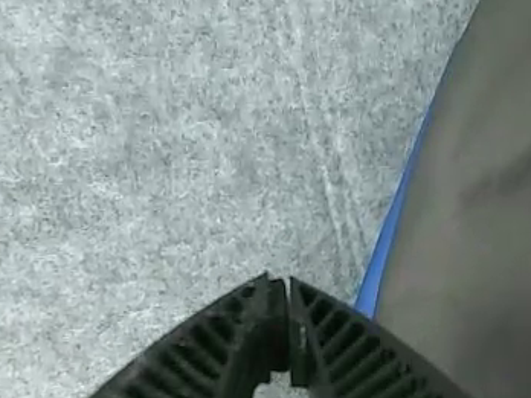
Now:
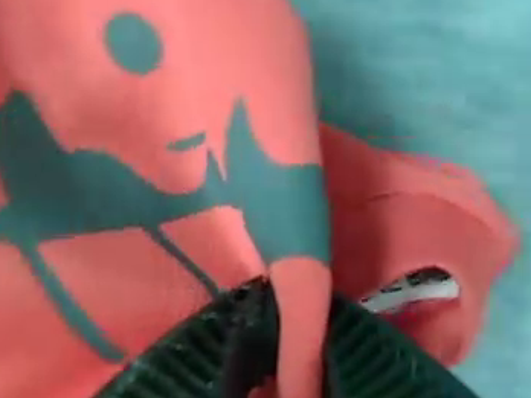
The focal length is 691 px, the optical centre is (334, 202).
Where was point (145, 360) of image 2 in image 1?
on the gripper
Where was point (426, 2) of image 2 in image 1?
out of view
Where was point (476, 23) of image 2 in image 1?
out of view
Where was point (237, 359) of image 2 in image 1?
on the gripper
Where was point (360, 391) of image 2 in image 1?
on the gripper
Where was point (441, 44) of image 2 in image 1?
out of view
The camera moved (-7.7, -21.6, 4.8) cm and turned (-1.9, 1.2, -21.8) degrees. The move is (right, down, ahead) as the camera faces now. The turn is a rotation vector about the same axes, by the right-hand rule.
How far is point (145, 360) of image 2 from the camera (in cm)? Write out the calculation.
Same point in image 1: it moves with the camera, so can't triangulate
Estimated depth ≈ 10.5 cm
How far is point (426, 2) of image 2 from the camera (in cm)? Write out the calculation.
Same point in image 1: out of view, so can't triangulate
Estimated depth ≈ 15.2 cm
